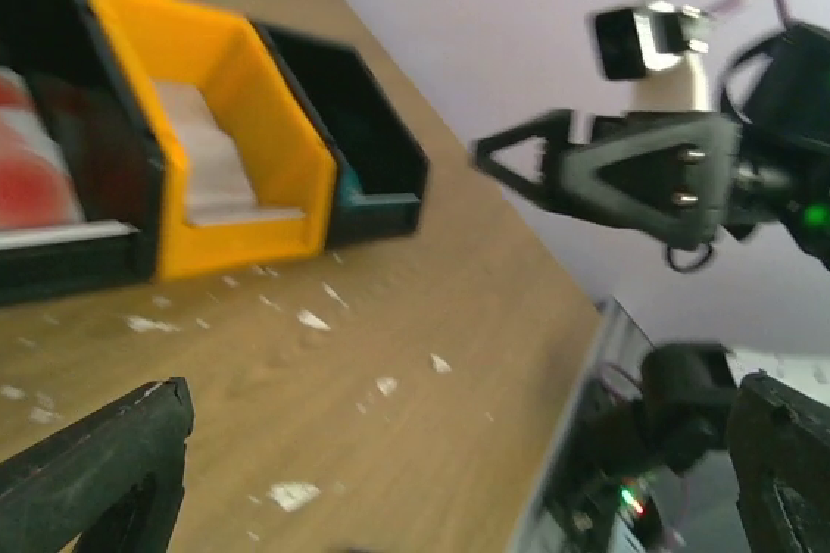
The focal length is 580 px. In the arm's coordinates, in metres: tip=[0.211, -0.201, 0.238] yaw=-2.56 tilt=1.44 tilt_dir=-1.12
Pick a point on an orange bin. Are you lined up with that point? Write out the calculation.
Orange bin: pixel (171, 38)
Going straight down, the gripper lands: below the image
Offset right in the image ≈ -0.106 m
Offset up in the image ≈ 0.330 m
Image right, in the arm's axes = (cos(yaw), sin(yaw)) = (cos(-2.56), sin(-2.56)) = (-0.836, -0.549)
Image up, in the arm's axes = (-sin(yaw), cos(yaw)) = (0.549, -0.836)
Move = offset right · image right + offset up · image up = -0.106 · (-0.836, -0.549) + 0.330 · (0.549, -0.836) = (0.270, -0.218) m
Goal = tip + move = (0.211, -0.201) + (0.270, -0.218) = (0.481, -0.419) m
Distance to move = √(0.270² + (-0.218)²) = 0.347 m
Lined up (within 0.02 m)? 0.347 ≥ 0.02, so no
